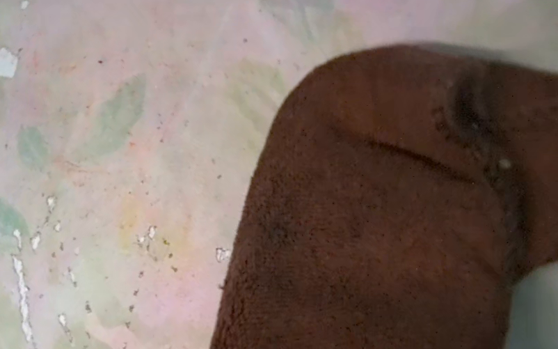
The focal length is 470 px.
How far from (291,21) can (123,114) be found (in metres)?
0.07

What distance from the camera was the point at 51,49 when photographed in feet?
0.66

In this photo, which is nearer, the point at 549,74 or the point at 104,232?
the point at 549,74

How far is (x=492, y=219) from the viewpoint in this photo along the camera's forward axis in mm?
125

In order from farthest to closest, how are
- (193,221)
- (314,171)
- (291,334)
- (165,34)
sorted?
(165,34)
(193,221)
(314,171)
(291,334)

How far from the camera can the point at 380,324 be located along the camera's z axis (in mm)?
117

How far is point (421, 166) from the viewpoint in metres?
0.13

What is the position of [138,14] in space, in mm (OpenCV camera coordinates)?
(-55, -56, 193)

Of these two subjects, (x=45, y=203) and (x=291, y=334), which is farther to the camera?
(x=45, y=203)

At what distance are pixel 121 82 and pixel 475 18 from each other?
0.13 metres

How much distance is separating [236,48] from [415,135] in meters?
0.08

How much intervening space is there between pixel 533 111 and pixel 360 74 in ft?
0.16

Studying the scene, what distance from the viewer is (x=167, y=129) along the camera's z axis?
0.583ft

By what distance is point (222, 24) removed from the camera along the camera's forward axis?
0.18 meters

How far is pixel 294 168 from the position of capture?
0.14 m

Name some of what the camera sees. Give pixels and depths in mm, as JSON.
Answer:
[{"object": "brown cloth", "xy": [373, 258], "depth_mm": 123}]

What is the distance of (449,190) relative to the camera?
0.421 ft

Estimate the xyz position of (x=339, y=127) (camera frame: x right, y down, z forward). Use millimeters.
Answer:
(18, -12, 142)
